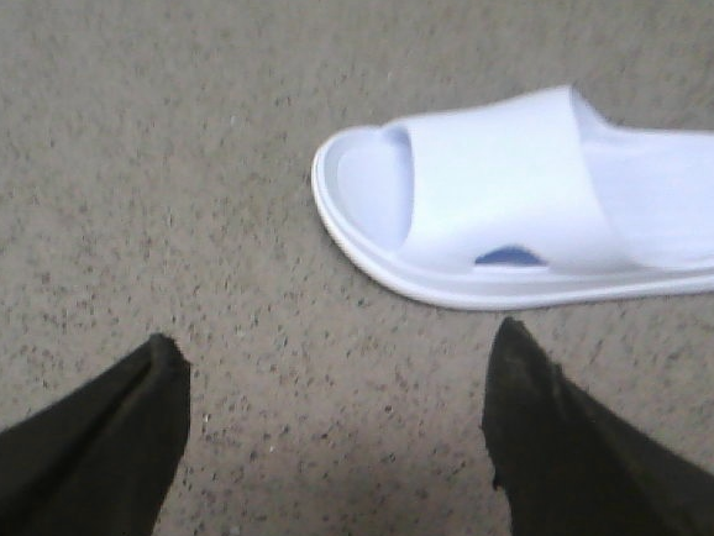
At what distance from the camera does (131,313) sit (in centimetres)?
28.3

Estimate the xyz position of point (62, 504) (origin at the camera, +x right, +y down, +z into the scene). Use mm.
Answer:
(-34, 27, 71)

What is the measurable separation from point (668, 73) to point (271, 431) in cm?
30.7

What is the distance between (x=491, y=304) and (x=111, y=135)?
23.0cm

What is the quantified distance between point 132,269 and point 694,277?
26.1cm

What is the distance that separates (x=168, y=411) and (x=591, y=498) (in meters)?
0.065

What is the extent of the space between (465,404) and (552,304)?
6.4cm

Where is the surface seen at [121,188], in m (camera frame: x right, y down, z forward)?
(-0.126, -0.043, 0.322)

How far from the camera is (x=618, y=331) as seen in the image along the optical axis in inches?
10.90

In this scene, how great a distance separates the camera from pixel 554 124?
0.264m

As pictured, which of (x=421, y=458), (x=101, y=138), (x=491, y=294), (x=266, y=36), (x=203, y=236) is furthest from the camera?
(x=266, y=36)

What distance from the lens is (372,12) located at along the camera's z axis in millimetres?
399

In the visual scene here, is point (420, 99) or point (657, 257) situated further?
point (420, 99)

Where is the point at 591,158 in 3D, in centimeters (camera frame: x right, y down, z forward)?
(11.7, -5.5, 30.5)

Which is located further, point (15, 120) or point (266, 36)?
point (266, 36)

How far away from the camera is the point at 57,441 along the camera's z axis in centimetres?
7.4

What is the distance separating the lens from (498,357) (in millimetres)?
113

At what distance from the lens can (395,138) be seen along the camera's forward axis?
30.6 centimetres

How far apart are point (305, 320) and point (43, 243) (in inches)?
5.52

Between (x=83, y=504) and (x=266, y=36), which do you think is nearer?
(x=83, y=504)

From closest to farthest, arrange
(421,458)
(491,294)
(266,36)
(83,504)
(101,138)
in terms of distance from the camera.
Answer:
(83,504)
(421,458)
(491,294)
(101,138)
(266,36)

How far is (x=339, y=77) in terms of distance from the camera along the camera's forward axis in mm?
365

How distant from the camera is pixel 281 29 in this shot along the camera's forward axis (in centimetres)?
39.1
